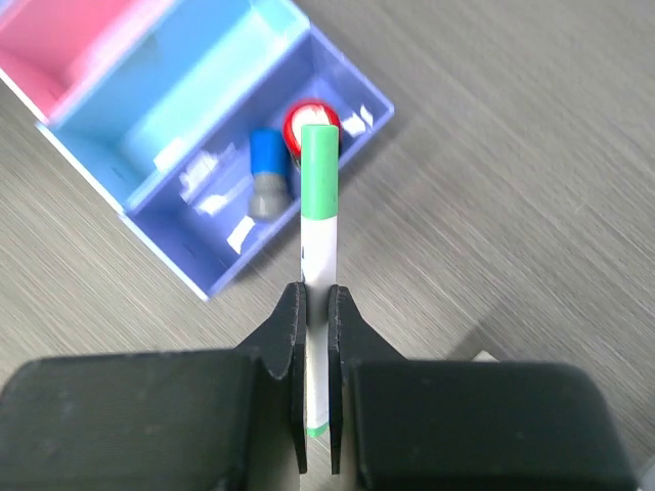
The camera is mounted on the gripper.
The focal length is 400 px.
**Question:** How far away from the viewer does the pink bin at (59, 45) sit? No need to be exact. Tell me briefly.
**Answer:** The depth of the pink bin at (59, 45) is 30 centimeters.

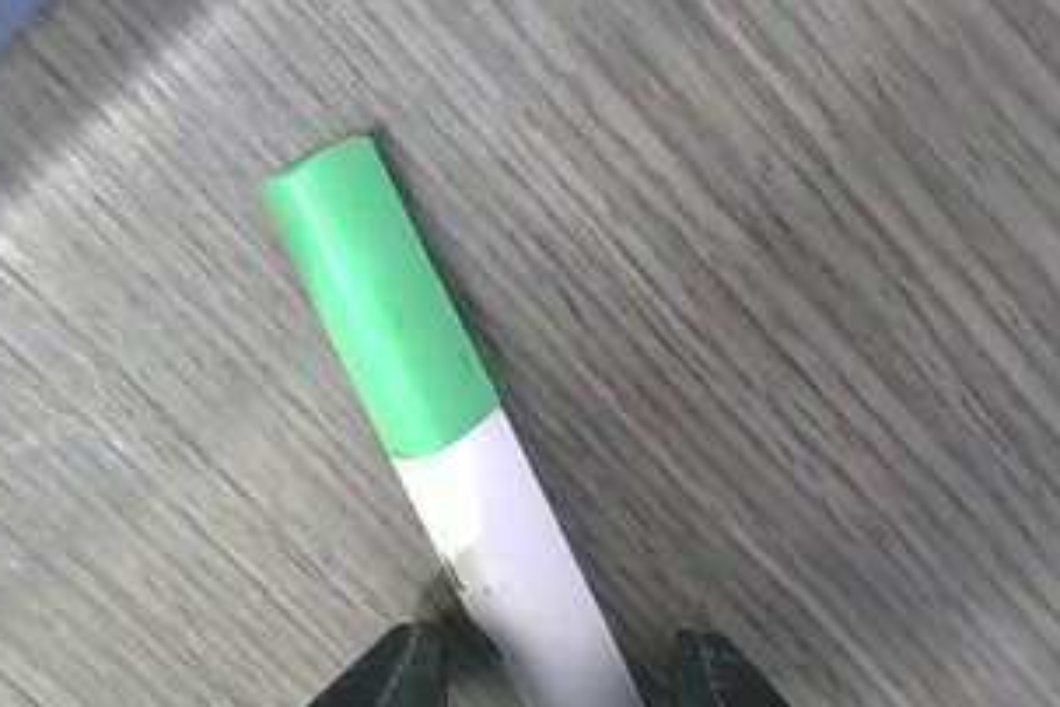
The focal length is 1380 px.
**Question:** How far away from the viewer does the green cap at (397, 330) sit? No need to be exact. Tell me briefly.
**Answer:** The depth of the green cap at (397, 330) is 13 centimeters.

